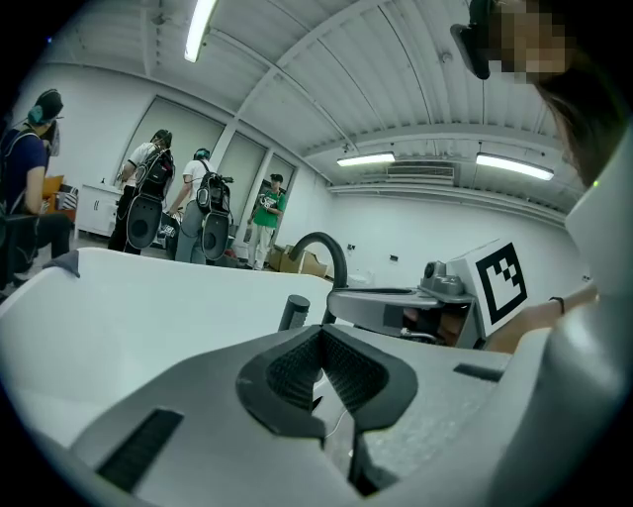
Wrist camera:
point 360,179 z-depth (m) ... 3.746
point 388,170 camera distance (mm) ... 2706
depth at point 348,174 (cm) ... 376.3
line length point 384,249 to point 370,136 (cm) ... 239.2
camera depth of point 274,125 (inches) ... 96.6
